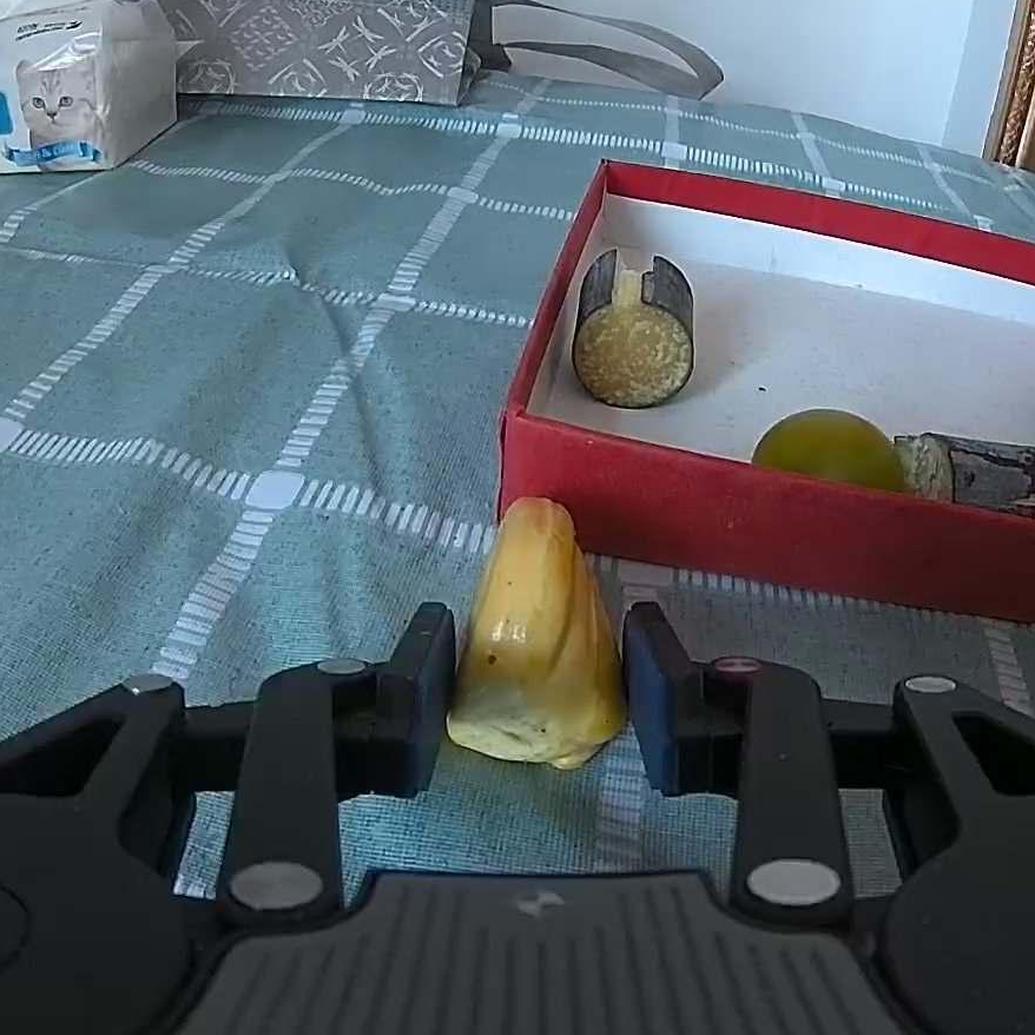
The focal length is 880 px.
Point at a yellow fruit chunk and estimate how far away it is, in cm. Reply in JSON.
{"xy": [535, 674], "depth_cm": 13.2}
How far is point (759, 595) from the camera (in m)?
0.19
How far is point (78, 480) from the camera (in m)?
0.20
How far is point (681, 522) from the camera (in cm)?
18.9
